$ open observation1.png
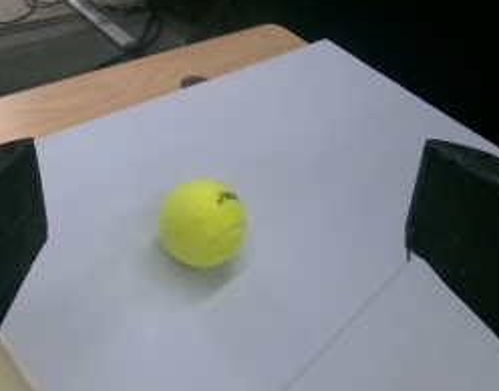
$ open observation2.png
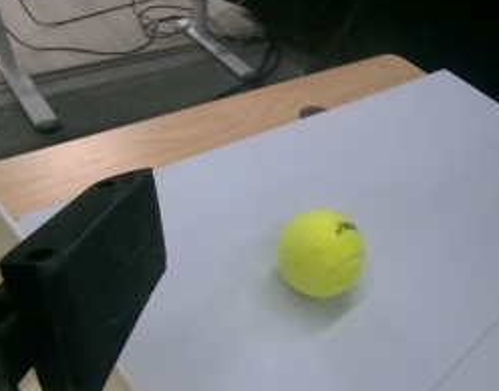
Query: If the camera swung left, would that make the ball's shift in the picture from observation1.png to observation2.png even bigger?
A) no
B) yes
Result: B)
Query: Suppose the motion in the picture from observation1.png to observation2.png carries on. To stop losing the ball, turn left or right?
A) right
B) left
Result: A)
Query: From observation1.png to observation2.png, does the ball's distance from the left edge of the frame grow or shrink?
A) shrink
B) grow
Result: B)
